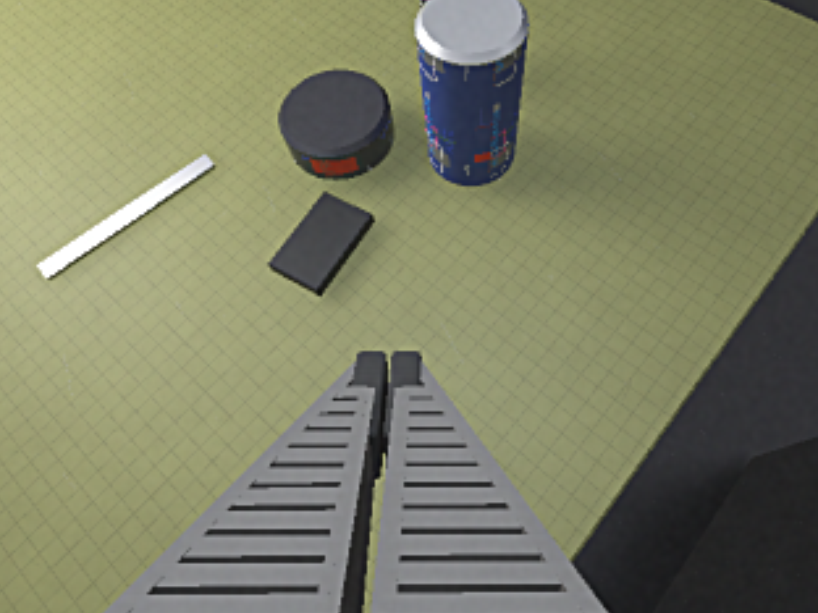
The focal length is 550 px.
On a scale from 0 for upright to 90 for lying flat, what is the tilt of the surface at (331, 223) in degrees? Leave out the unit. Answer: 90
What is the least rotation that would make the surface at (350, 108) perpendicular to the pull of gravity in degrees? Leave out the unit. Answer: 0
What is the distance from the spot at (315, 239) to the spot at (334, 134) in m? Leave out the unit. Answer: 0.078
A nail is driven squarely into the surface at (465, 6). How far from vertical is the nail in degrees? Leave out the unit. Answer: 0
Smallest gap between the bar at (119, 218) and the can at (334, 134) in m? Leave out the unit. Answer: 0.060
